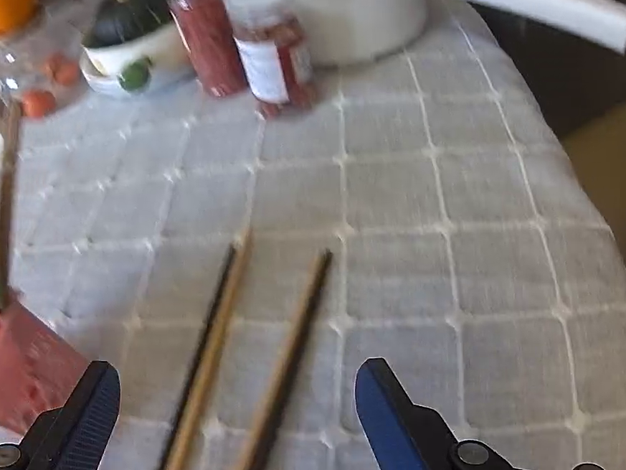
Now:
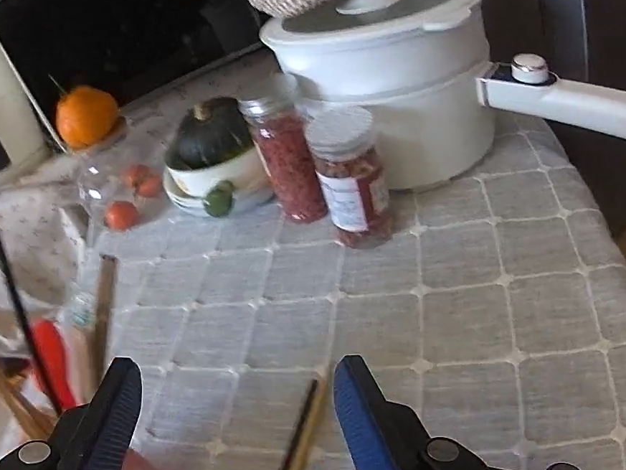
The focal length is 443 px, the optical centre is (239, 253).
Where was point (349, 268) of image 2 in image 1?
[269, 138]
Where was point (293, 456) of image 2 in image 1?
[212, 326]
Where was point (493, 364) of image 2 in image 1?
[422, 233]
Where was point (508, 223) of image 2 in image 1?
[436, 99]
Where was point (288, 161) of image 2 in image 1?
[207, 33]
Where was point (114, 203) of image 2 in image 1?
[31, 91]
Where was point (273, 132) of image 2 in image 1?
[192, 3]
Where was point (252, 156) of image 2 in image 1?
[171, 30]
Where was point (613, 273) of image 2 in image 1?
[549, 155]
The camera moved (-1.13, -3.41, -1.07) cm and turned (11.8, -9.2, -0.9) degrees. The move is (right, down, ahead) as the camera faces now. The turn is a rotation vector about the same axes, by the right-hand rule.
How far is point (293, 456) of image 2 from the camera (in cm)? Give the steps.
Same point in image 1: (212, 326)
Lens distortion: too large to triangulate
Depth ≈ 28.0 cm
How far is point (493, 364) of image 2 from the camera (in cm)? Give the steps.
Same point in image 1: (422, 233)
Lens distortion: too large to triangulate
Depth ≈ 26.6 cm
